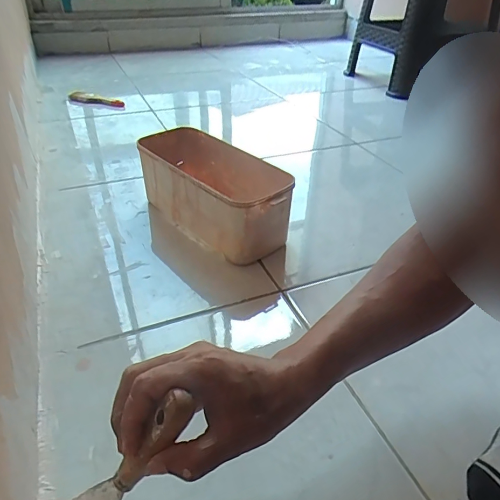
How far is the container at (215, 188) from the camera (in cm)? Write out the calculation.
Edges: (136, 143), (289, 221)
Real span ≈ 27.8 cm
Span in pixels = √((289 - 136)² + (221 - 143)²) = 172 px
Focal length ≈ 420 px
Depth = focal length · real span / span in pixels = 420 · 27.8 / 172 = 67.9 cm
